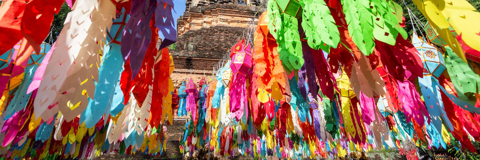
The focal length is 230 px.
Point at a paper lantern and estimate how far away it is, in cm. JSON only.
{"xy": [429, 57], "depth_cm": 126.3}
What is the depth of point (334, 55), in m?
0.98
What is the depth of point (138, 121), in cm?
98.7
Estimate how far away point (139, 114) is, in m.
1.00
